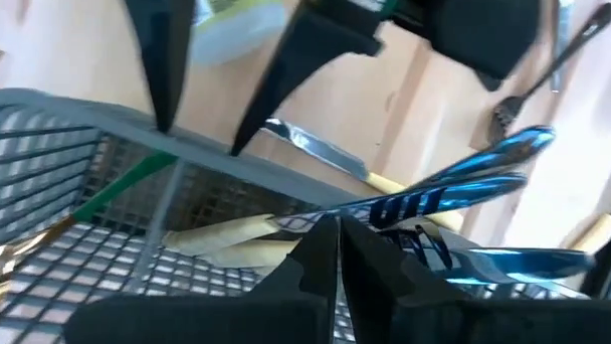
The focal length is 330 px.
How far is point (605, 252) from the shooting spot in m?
0.37

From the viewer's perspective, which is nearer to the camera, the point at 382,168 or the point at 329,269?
the point at 329,269

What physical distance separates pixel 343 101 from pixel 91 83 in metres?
0.18

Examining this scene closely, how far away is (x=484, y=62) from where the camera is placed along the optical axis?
100 mm

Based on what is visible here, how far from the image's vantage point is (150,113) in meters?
0.23

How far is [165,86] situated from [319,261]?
92mm

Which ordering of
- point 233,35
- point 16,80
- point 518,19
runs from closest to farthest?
point 518,19
point 233,35
point 16,80

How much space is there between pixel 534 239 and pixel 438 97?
20.0 centimetres

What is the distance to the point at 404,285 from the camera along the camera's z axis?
0.204 feet

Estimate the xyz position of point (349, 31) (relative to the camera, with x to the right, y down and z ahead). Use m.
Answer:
(0.014, -0.045, 0.106)

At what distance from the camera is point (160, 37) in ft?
0.37

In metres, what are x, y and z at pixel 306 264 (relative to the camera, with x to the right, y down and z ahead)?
(0.000, 0.020, 0.070)

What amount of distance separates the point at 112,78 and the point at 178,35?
0.13 meters

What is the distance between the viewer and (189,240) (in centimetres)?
23.3

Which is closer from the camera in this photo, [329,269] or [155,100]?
[329,269]

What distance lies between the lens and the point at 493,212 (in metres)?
0.33

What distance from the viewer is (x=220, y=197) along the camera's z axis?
0.832ft

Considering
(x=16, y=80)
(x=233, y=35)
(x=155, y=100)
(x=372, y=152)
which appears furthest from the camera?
(x=372, y=152)

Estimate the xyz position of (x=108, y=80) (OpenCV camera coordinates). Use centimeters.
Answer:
(-13.3, -6.1, 22.2)

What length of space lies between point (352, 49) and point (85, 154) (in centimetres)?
19.8

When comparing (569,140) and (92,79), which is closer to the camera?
(92,79)

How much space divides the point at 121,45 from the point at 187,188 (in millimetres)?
107

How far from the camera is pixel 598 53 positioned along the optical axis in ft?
1.07
